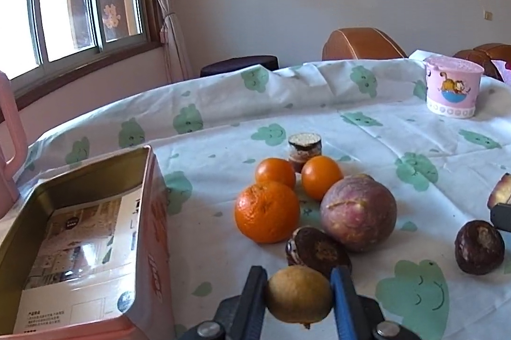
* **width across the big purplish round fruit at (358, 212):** 4.7 centimetres
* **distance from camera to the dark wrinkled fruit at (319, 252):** 16.0 centimetres
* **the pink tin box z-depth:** 20.5 centimetres
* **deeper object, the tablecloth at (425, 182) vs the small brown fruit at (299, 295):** the tablecloth
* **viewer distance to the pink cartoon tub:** 36.4 centimetres
